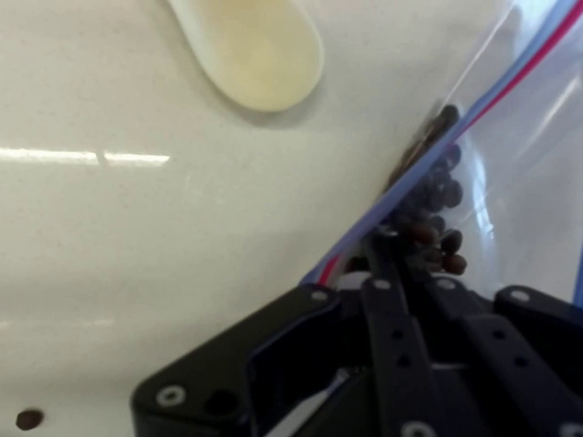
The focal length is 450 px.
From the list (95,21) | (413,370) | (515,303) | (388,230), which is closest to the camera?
(413,370)

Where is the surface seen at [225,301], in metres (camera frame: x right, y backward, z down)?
(-0.025, -0.172, 0.032)

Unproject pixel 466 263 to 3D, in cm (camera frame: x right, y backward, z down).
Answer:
(7.2, -18.0, 1.9)

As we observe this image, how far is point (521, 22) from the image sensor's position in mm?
167

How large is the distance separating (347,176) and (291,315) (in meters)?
0.075

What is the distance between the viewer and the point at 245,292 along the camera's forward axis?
0.566ft

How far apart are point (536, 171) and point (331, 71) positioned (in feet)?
0.315

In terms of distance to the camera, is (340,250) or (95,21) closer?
(95,21)

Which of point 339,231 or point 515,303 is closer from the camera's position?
point 515,303

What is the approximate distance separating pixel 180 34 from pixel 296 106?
4.5 centimetres

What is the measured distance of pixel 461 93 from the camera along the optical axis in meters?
0.169

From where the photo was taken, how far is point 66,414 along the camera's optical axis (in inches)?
6.69

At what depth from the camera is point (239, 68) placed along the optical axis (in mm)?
145

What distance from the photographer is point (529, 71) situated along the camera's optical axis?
17.1 centimetres

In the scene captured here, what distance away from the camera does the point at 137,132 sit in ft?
0.504

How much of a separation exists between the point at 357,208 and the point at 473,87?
0.064m

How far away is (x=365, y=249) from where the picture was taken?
157 mm

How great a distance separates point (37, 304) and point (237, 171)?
0.084 meters

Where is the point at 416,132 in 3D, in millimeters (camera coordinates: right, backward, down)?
(48, -170, -33)

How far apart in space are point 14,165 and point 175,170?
51 millimetres

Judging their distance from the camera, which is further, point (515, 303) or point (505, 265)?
point (505, 265)

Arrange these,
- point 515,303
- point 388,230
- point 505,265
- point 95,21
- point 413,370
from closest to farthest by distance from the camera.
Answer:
point 413,370 < point 515,303 < point 95,21 < point 388,230 < point 505,265

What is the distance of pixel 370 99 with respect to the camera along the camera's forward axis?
0.541 ft
